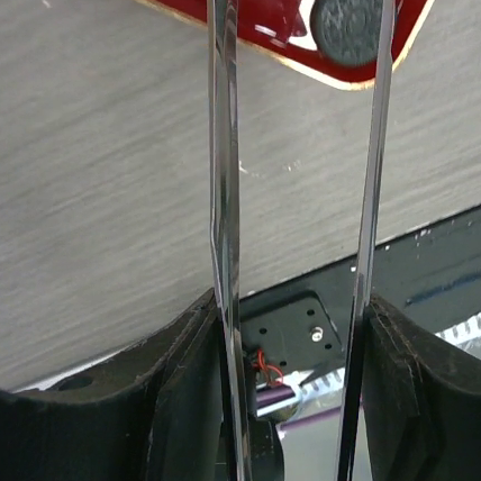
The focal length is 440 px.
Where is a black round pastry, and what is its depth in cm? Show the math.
Location: (353, 18)
Edge pixels: (310, 15), (378, 22)
Apparent span = √((378 - 310)² + (22 - 15)²) = 68 px
Real span ≈ 3.7 cm
Distance from the camera = focal length × real span / apparent span = 440 × 3.7 / 68 = 23.9 cm
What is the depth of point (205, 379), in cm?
10.2
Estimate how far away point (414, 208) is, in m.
0.316
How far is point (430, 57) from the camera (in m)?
0.263
